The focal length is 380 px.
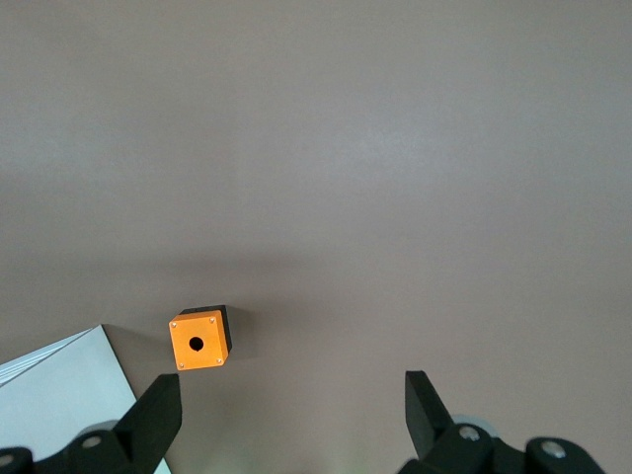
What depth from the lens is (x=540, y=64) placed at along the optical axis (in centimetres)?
58.0

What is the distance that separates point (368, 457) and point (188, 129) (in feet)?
2.067

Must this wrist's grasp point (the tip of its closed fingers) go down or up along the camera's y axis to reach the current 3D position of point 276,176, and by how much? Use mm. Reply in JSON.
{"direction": "up", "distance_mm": 158}

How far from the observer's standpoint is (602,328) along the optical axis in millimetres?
632

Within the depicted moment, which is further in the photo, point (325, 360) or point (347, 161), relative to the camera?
point (325, 360)

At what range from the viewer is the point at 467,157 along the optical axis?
59.9cm

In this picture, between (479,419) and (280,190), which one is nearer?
(280,190)

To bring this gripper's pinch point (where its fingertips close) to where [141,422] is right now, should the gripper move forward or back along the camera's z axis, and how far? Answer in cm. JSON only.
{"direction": "back", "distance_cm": 4.8}

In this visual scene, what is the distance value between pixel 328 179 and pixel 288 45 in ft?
0.691

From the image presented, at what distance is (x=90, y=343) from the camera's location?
585mm

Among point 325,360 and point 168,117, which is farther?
point 325,360

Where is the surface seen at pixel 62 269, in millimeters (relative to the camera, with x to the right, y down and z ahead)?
(-421, 50, 623)

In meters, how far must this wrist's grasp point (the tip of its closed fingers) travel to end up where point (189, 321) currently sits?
0.449

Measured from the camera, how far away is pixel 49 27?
577 mm

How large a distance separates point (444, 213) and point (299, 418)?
0.423m

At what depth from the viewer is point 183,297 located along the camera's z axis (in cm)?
62.9

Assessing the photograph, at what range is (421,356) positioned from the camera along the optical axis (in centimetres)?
64.0

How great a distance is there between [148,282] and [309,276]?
0.869ft

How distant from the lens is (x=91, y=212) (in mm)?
613

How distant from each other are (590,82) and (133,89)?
2.313 ft

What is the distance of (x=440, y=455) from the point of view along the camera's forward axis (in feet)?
0.316

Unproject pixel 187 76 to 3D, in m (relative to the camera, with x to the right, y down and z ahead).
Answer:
(-0.202, -0.250, 0.586)

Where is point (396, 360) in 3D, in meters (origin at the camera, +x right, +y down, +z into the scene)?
(0.131, 0.206, 0.641)

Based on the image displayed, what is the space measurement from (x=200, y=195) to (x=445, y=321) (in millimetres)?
450

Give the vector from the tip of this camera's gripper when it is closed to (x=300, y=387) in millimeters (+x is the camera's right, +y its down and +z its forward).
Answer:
(-19, 194, 484)
